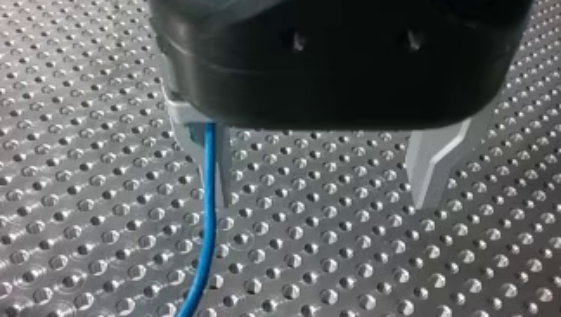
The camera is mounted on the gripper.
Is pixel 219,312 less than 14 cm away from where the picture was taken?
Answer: no
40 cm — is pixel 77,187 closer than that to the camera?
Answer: yes
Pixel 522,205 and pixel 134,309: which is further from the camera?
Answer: pixel 522,205
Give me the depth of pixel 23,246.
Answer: roughly 27.6 cm
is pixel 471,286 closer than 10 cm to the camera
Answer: no
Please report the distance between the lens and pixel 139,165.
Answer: roughly 33.4 cm
